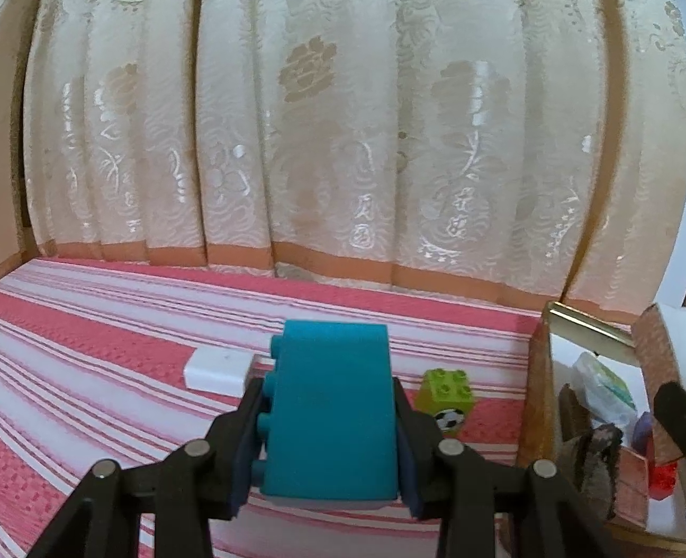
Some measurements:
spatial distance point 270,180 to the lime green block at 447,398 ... 326 millimetres
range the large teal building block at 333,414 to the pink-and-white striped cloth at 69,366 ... 266 millimetres
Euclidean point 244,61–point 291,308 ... 286 millimetres
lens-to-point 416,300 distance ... 396 millimetres
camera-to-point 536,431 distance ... 176 millimetres
